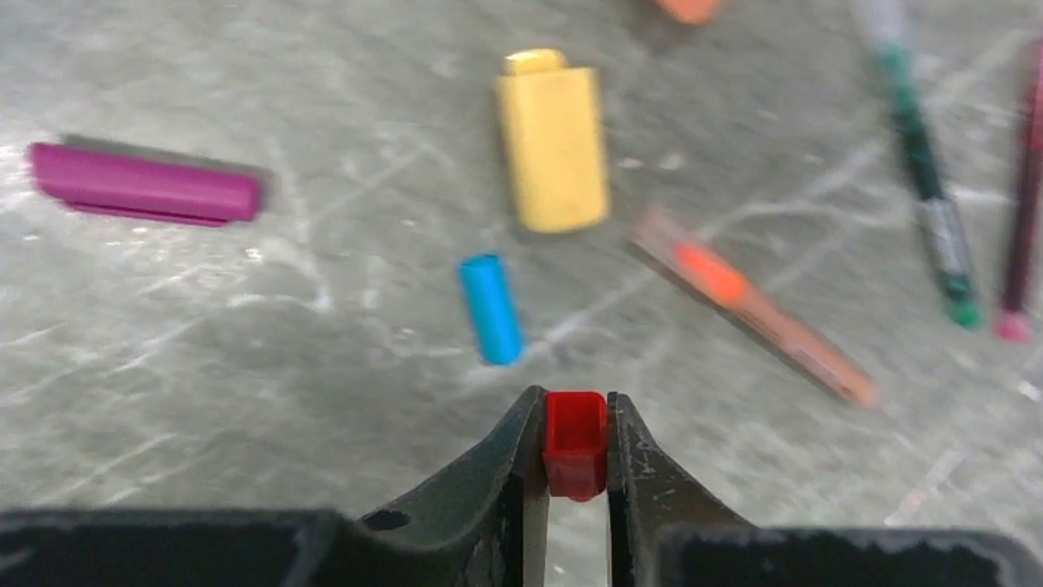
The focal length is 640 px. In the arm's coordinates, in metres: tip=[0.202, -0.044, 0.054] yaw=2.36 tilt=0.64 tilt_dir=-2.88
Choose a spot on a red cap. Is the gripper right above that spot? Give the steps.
Red cap: at (572, 456)
Going straight down, the gripper lands at: (531, 332)
Error right in the image ≈ -0.009 m (measured in the arm's xy plane; from this camera angle, the point appears right of the landing spot)
Error up in the image ≈ 0.002 m
Image right, in the arm's axes = (cos(yaw), sin(yaw)) = (cos(2.36), sin(2.36)) = (-0.710, 0.704)
Image up, in the arm's axes = (-sin(yaw), cos(yaw)) = (-0.704, -0.710)
Move = error right × image right + error up × image up = -0.009 × (-0.710, 0.704) + 0.002 × (-0.704, -0.710) = (0.005, -0.008) m
Goal = tip + move = (0.202, -0.044) + (0.005, -0.008) = (0.207, -0.052) m
Distance to move = √(0.005² + (-0.008)²) = 0.009 m
Lined up (within 0.02 m)? 0.009 < 0.02, so yes
